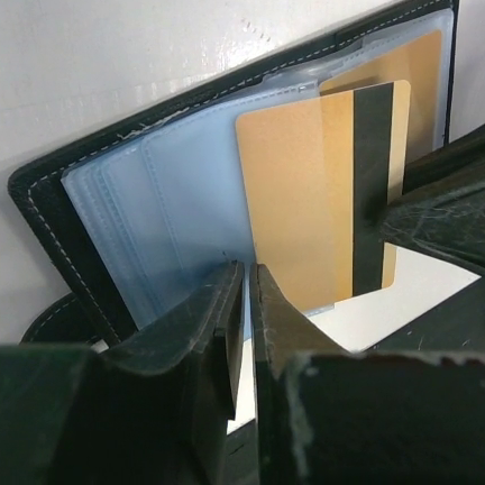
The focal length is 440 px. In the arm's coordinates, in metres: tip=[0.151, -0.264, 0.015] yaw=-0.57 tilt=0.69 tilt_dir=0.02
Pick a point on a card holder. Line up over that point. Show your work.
Card holder: pixel (39, 193)
Spot straight below the gripper: (232, 257)
Offset right in the image ~ -0.055 m
Offset up in the image ~ 0.043 m
Image right, in the arm's axes = (cos(yaw), sin(yaw)) = (cos(-0.57), sin(-0.57)) = (0.842, -0.540)
Image up, in the arm's axes = (-sin(yaw), cos(yaw)) = (0.540, 0.842)
Move = offset right * image right + offset up * image up = -0.055 * (0.842, -0.540) + 0.043 * (0.540, 0.842) = (-0.023, 0.066) m
Goal = tip + move = (0.151, -0.264) + (-0.023, 0.066) = (0.128, -0.198) m
Length of the move = sqrt((-0.023)**2 + 0.066**2) = 0.070 m
Lined up already (within 0.02 m)? 0.070 >= 0.02, so no
